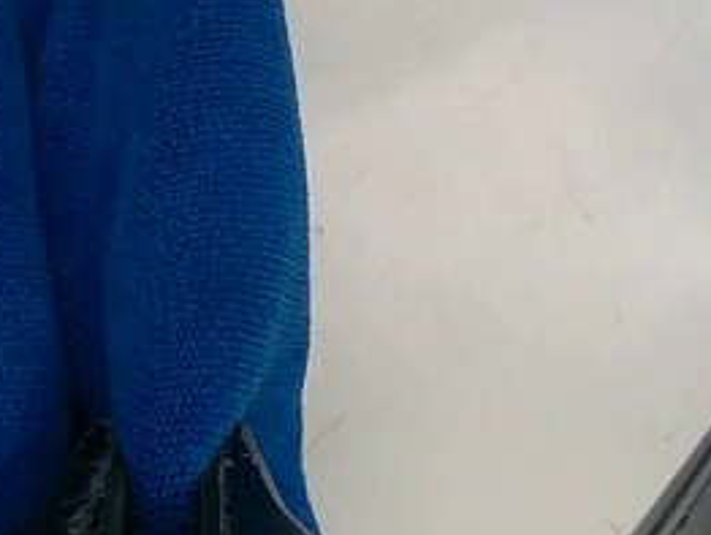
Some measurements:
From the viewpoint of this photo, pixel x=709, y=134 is thirty-three centimetres away.
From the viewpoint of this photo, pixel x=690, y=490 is twenty-seven centimetres away.
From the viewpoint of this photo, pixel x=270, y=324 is thirteen centimetres away.
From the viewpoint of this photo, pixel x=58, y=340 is sixteen centimetres away.
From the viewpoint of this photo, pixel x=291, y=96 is fourteen centimetres away.
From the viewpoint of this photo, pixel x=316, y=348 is twenty-one centimetres away.
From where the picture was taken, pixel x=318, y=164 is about twenty-two centimetres away.
